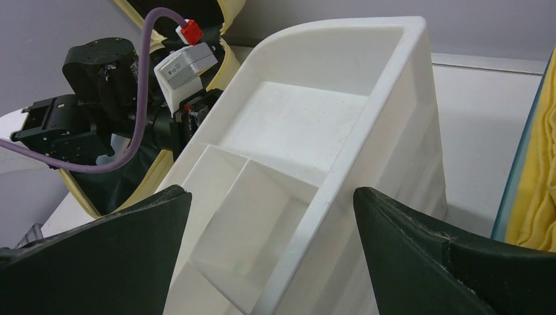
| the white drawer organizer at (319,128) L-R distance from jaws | right 3.8 centimeters |
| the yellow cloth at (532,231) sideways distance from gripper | right 18.3 centimeters |
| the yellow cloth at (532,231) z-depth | 19.7 centimeters |
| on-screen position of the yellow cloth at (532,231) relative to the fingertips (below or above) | below |
